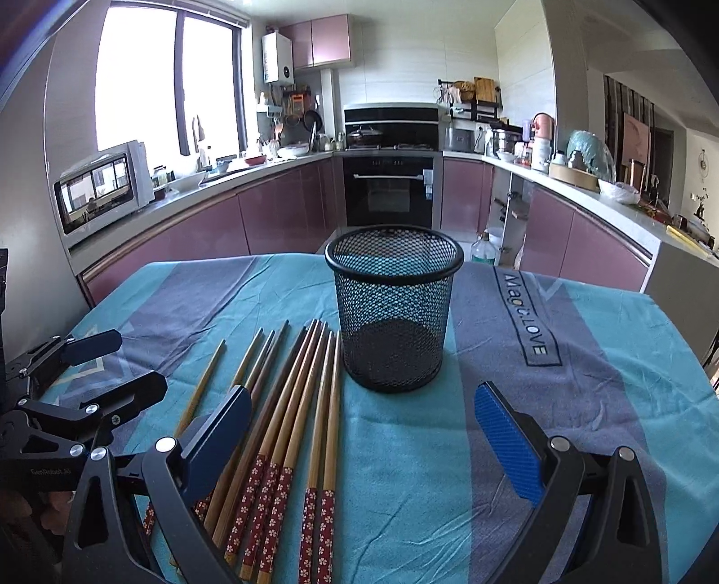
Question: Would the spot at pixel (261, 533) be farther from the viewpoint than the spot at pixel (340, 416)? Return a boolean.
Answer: false

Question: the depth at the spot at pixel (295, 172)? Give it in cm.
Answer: 150.7

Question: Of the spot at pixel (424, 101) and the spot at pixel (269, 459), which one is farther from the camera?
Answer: spot at pixel (424, 101)

